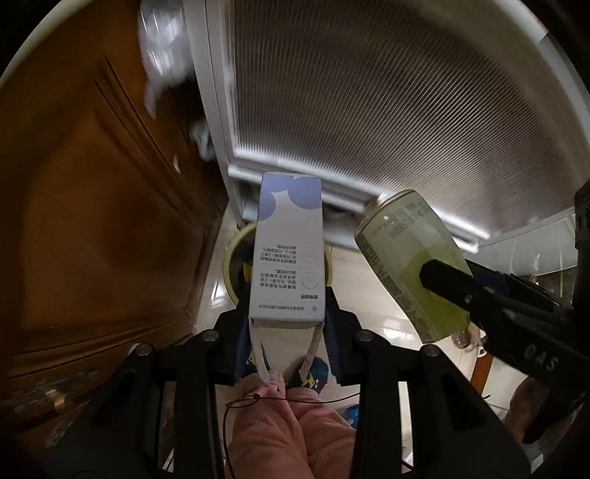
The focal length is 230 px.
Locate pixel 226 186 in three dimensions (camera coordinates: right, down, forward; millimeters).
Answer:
(-111, -87, 395)

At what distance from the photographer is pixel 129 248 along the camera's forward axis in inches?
8.40

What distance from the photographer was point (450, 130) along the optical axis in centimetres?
16.3

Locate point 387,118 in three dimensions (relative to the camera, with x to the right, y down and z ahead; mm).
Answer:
(93, -111, 183)

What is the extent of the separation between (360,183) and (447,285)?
0.215 meters

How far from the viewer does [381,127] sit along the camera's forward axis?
0.198 m

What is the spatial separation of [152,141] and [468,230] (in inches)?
20.05

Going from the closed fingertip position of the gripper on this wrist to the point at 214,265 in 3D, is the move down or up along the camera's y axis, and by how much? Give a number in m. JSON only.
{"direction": "down", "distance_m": 0.058}

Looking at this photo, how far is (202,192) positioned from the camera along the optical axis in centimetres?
42.8

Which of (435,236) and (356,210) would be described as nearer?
(435,236)

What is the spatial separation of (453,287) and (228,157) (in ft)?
1.009

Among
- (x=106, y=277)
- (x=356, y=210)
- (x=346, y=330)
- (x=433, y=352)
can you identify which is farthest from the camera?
(x=356, y=210)

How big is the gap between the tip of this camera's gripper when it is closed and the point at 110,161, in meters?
0.176

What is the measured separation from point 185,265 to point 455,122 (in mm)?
497

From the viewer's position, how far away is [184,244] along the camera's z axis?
39.9 centimetres

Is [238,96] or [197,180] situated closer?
[238,96]

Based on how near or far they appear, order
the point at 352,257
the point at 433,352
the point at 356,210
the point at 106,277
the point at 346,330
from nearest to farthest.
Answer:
the point at 433,352 < the point at 346,330 < the point at 106,277 < the point at 356,210 < the point at 352,257

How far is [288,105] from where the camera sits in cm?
20.5

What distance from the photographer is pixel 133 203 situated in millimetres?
199

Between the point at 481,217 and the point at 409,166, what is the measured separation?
0.190 meters

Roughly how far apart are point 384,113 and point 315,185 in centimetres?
12.4

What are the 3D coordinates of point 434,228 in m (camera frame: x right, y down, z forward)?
(0.096, -0.004, 0.129)

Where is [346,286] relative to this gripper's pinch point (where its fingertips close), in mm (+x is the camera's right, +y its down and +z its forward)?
(183, 128, 581)

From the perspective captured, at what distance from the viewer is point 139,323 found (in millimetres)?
258

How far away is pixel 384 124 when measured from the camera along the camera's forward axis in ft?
0.635

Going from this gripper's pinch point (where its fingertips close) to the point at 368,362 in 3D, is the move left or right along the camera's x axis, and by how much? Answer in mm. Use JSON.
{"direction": "right", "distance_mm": 26}

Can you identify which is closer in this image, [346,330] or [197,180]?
[346,330]
